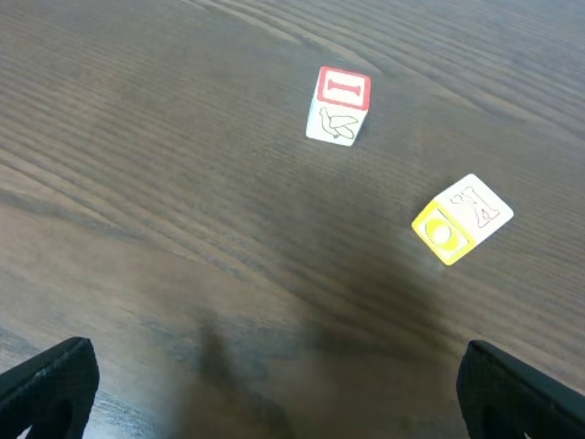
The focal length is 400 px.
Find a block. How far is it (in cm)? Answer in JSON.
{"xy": [464, 214], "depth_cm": 19.0}
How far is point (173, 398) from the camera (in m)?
0.164
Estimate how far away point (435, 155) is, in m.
0.247
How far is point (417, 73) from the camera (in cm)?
28.3
